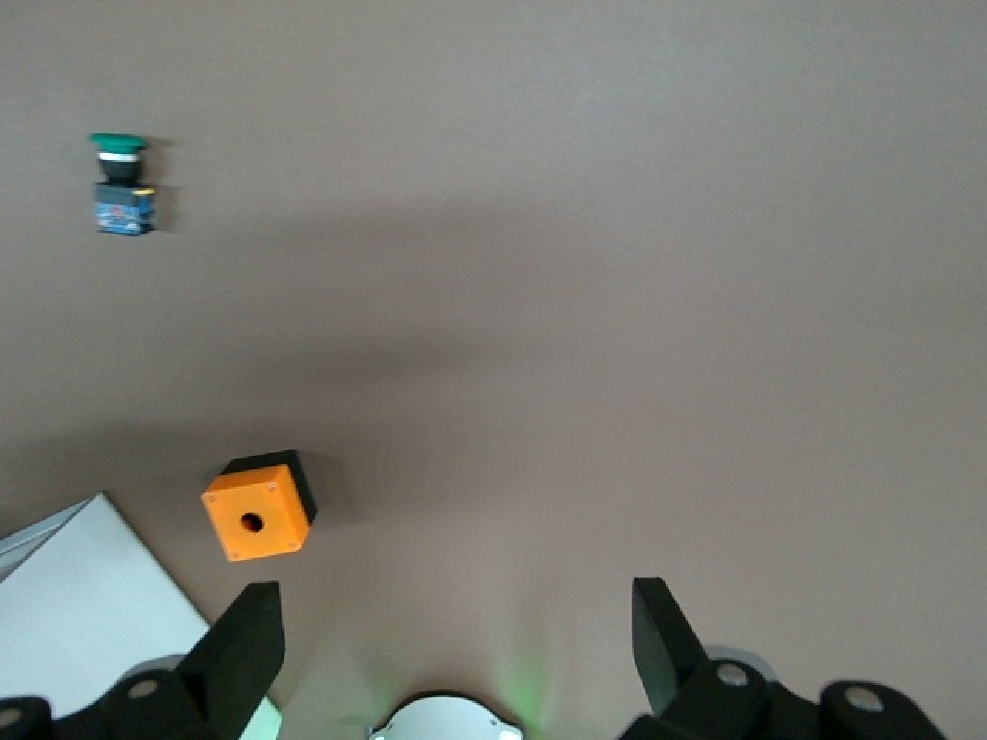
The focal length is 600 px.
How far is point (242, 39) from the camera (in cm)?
46.9
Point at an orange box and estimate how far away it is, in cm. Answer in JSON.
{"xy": [258, 501], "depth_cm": 54.5}
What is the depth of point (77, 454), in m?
0.595
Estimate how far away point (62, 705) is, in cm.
47.8
